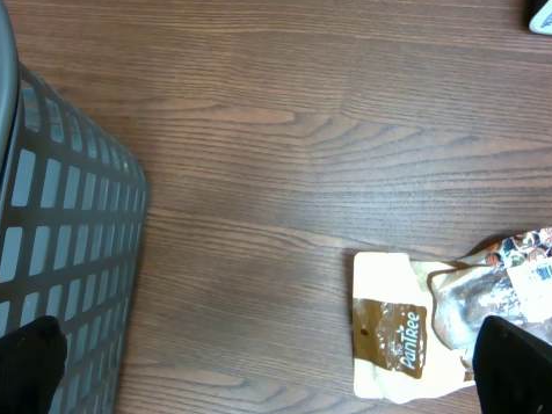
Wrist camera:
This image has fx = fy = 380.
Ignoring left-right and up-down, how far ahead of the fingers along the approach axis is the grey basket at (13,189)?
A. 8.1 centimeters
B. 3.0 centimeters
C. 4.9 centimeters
A
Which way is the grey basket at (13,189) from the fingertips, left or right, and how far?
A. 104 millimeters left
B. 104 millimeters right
A
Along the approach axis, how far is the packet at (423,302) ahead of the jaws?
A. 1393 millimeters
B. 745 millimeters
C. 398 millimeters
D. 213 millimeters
D
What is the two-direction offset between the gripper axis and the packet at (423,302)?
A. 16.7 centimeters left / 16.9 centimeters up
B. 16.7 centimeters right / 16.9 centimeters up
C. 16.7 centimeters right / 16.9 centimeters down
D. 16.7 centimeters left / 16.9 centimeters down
C
